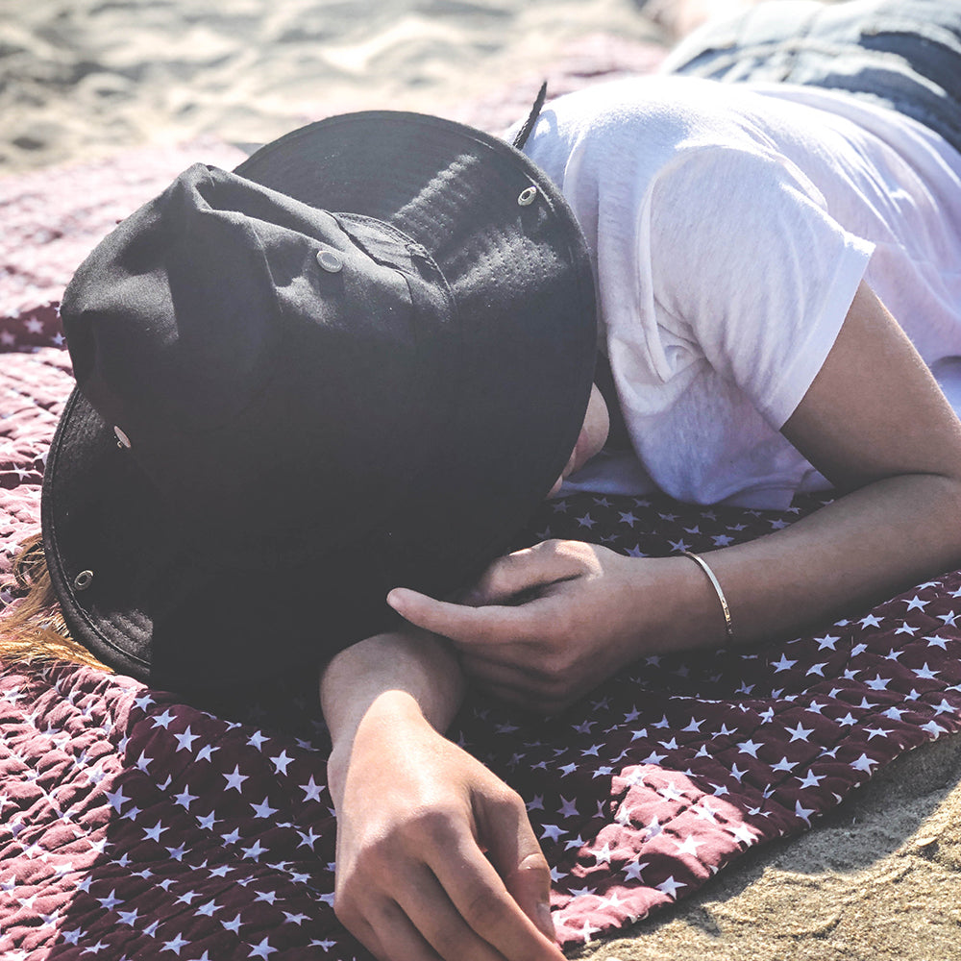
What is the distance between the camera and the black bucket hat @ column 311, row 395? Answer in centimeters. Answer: around 72.8 cm
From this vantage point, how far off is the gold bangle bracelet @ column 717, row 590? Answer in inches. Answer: around 33.1 in
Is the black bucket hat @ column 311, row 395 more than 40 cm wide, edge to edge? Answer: no
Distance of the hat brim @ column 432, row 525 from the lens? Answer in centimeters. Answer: around 77.6 cm
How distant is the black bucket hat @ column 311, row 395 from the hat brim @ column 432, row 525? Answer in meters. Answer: around 0.095 m
